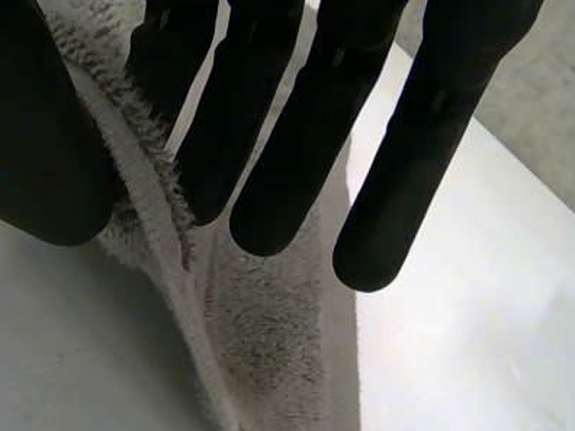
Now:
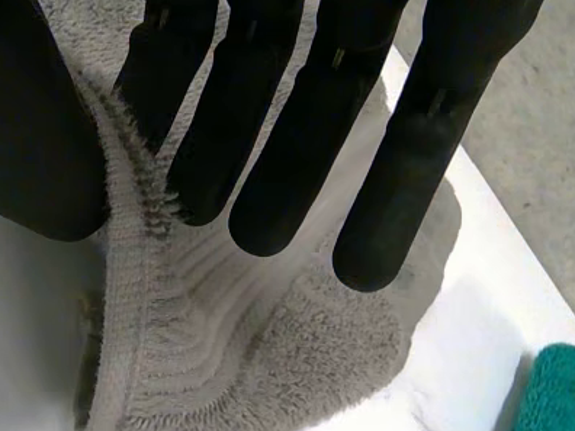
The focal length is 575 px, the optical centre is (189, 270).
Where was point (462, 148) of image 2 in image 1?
[515, 158]
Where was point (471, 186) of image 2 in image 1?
[535, 195]
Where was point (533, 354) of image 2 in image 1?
out of view
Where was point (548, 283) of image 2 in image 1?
out of view
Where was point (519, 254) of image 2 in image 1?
out of view
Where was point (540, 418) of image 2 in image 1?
out of view
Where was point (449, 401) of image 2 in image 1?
out of view
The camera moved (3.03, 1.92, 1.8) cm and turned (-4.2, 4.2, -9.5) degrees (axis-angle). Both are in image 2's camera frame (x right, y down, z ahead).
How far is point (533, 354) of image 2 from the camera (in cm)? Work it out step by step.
In image 1: out of view, so can't triangulate
Depth ≈ 38.5 cm
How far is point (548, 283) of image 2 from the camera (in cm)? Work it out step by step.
In image 1: out of view, so can't triangulate
Depth ≈ 52.8 cm
